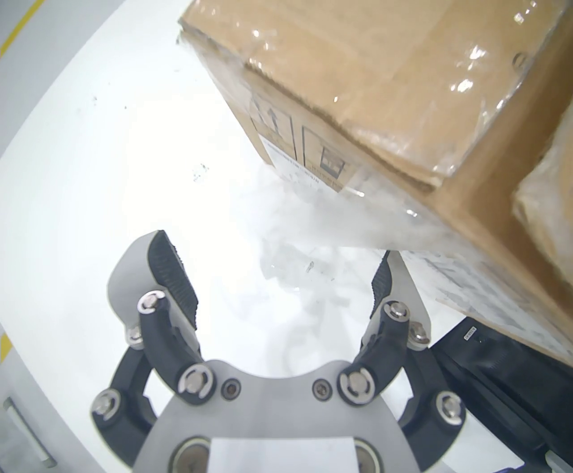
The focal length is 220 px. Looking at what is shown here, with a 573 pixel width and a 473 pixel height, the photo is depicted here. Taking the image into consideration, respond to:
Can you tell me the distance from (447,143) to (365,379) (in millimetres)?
79

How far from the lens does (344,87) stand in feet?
0.236

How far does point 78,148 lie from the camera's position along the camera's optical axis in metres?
0.272

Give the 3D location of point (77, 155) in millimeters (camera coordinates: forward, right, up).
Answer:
(272, -273, 113)

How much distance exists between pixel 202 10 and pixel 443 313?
0.300m

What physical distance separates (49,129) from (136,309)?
1.255 feet

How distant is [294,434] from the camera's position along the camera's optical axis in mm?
50

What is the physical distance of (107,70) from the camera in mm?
265

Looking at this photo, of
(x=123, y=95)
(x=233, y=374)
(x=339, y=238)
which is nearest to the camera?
(x=233, y=374)

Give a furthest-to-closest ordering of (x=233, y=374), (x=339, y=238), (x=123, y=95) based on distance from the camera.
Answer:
(x=123, y=95) → (x=339, y=238) → (x=233, y=374)

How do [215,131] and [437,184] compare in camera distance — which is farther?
[215,131]

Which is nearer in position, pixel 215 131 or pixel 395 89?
pixel 395 89

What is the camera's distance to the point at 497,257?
0.068 m

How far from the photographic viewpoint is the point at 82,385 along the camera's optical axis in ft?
0.899

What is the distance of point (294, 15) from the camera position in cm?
7.4

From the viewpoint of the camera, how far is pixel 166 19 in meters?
0.255

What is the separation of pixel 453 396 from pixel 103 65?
0.459m

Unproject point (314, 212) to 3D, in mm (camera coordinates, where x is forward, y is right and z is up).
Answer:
(233, 40, 28)

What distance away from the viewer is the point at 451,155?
6.8 centimetres

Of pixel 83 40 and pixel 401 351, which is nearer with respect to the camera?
pixel 401 351

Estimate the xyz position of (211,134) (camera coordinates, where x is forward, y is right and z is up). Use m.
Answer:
(0.249, -0.079, 0.123)

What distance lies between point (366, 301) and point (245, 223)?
157mm
